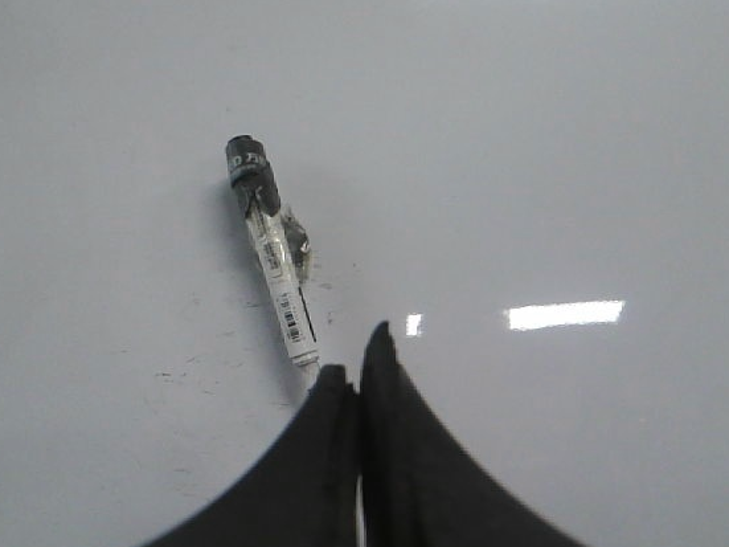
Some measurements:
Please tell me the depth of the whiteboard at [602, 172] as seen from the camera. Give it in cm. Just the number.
34.3
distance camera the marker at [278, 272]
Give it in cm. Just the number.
32.1
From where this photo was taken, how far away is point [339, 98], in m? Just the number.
0.344
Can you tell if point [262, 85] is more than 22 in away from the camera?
Nope.
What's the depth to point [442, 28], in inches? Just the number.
13.8
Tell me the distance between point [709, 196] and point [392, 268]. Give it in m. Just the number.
0.170
